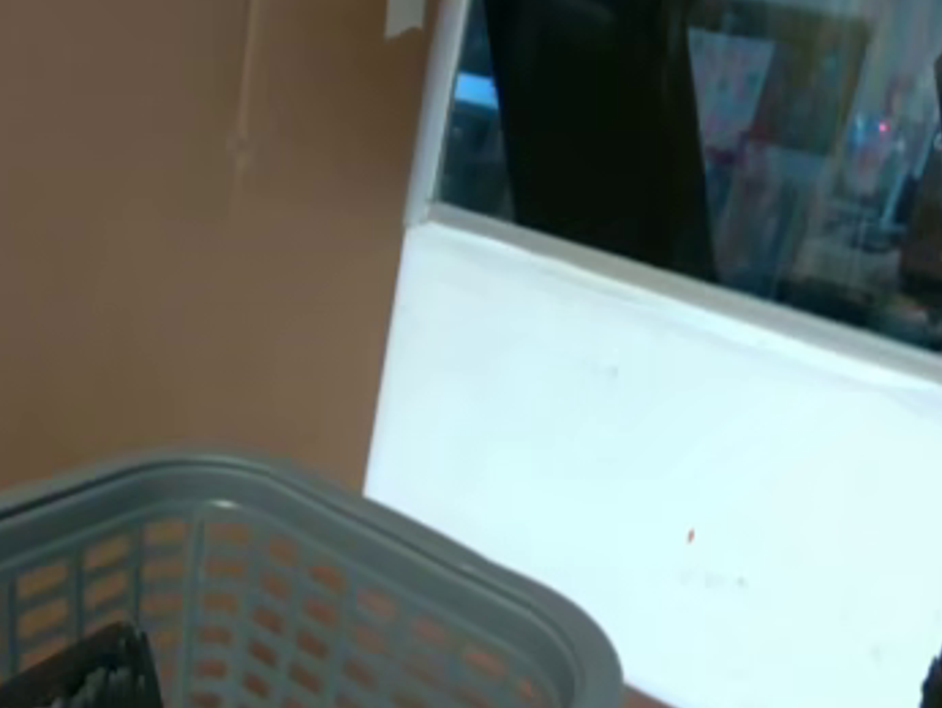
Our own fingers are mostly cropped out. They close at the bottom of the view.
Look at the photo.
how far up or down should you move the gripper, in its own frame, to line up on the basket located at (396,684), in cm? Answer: Down: 29.5cm.
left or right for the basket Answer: Left.
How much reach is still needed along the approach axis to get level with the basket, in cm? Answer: 28.1cm.
